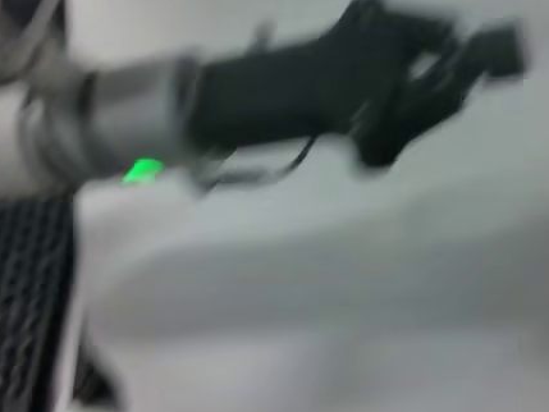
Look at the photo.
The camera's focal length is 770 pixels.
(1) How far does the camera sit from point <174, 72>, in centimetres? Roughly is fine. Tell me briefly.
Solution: Approximately 30 cm.
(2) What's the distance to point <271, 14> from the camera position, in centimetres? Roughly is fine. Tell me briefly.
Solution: It's 53 cm away.
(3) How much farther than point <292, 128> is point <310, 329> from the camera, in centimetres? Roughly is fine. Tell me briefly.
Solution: About 11 cm.
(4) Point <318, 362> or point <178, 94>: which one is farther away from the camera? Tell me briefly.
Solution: My answer is point <318, 362>.
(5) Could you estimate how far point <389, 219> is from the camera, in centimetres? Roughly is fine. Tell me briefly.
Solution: Roughly 41 cm from the viewpoint.
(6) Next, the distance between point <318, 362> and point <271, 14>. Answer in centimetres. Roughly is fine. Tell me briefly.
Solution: Somewhere around 26 cm.
